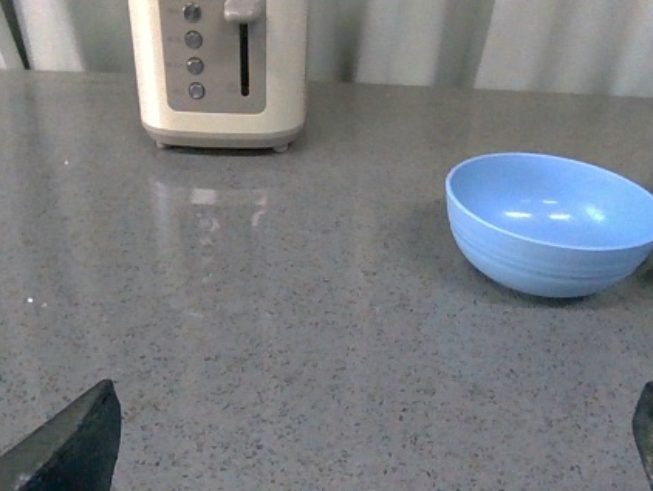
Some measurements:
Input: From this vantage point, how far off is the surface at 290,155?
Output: Around 57.7 cm
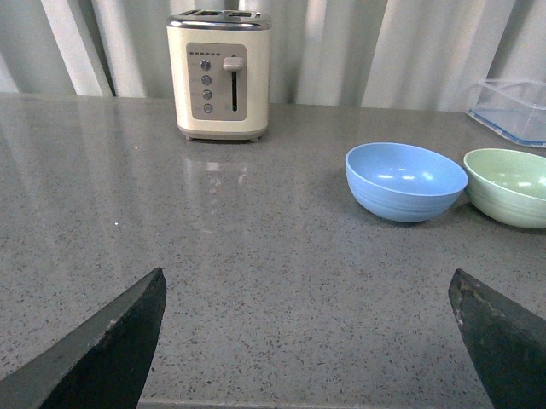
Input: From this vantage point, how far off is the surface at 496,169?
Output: Around 44.3 cm
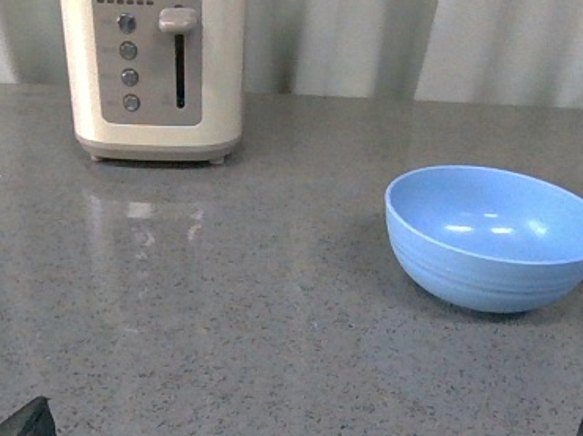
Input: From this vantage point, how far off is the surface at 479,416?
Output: Around 31.1 cm
